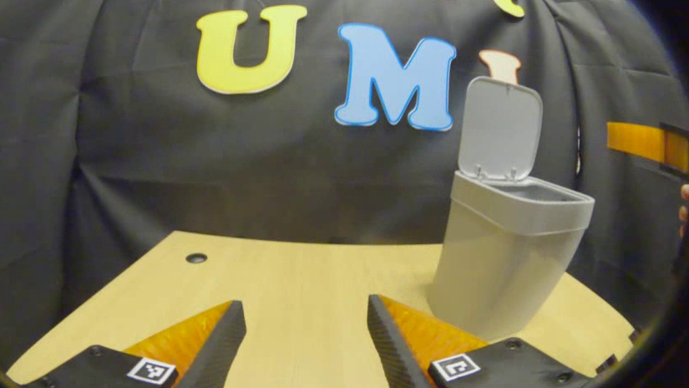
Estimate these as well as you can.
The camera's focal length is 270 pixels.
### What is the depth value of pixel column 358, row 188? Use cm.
Looking through the camera, pixel column 358, row 188 is about 80.8 cm away.

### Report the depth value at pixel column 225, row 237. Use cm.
From where the picture was taken, pixel column 225, row 237 is about 80.2 cm away.

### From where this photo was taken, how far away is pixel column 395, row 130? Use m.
From where the picture was taken, pixel column 395, row 130 is about 0.774 m away.

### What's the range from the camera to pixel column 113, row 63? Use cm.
From where the picture was taken, pixel column 113, row 63 is about 57.3 cm away.

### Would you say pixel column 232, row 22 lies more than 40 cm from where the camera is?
Yes.

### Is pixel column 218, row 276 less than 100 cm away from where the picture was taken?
Yes.

